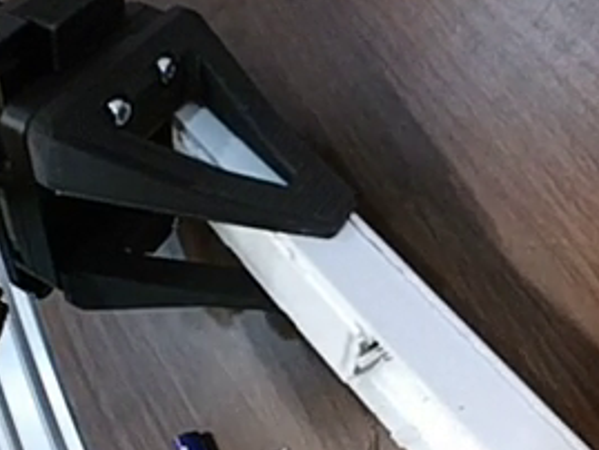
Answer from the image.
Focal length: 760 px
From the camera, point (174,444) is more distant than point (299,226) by 2.6 inches.
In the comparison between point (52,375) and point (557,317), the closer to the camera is point (557,317).
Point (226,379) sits 10.0 inches from the camera.
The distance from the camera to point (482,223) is 8.3 inches.
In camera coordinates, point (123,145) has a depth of 7.1 inches.
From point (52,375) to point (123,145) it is 6.6 inches.
